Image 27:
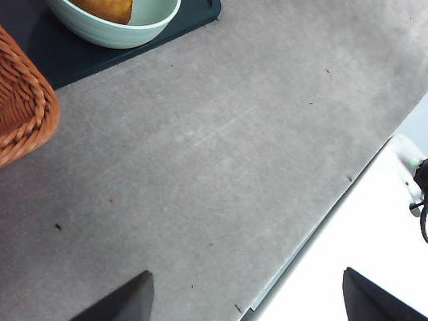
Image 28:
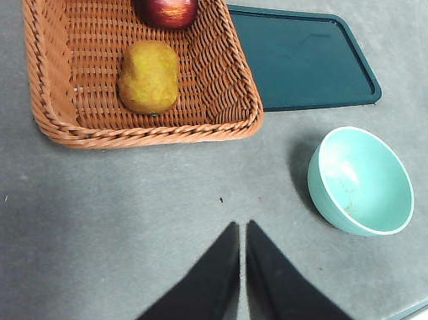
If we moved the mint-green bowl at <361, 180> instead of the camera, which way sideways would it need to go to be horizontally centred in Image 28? Left.
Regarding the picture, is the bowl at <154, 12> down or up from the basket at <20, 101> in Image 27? Up.
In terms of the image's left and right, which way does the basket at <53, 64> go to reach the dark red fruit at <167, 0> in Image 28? Right.
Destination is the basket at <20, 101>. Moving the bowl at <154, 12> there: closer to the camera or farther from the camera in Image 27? Closer.
